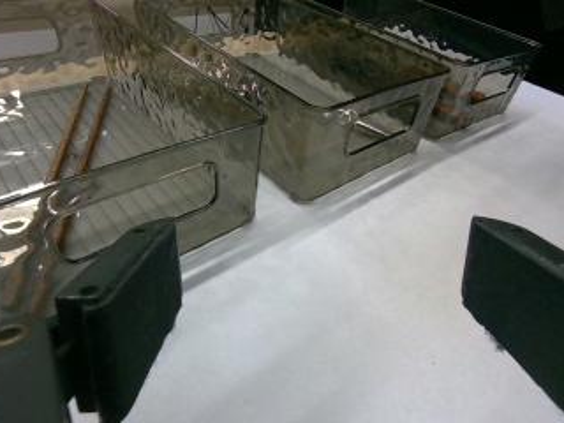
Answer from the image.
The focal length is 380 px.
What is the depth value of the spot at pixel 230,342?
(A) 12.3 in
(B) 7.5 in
B
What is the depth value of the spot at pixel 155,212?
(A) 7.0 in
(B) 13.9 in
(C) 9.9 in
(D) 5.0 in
C
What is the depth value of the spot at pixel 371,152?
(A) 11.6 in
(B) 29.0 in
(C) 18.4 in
A
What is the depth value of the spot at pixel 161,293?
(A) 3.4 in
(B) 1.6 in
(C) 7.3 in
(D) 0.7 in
A
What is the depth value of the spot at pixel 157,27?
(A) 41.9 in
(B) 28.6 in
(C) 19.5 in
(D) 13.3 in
D
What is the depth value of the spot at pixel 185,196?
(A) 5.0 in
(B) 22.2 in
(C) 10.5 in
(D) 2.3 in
C
